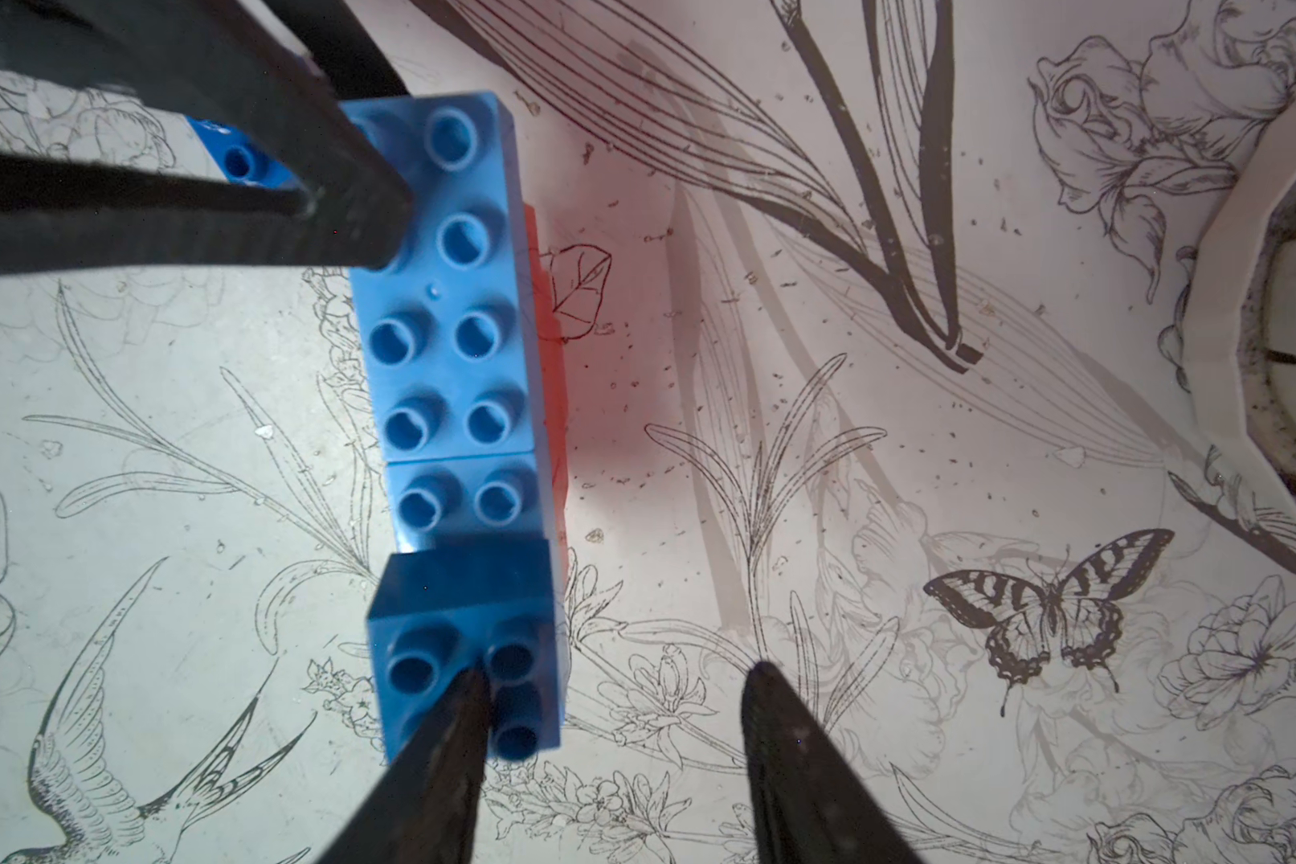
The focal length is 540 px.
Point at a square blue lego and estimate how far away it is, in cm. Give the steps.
Pixel: (465, 608)
Endpoints: (372, 659), (558, 647)
Size in the image = sqrt((558 - 372)**2 + (659 - 647)**2) = 186 px
Real size ~ 3.2 cm
Distance from the camera = focal length * real size / size in the image = 540 * 3.2 / 186 = 9.3 cm
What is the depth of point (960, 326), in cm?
18.5
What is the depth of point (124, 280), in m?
0.18
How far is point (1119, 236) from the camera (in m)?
0.18
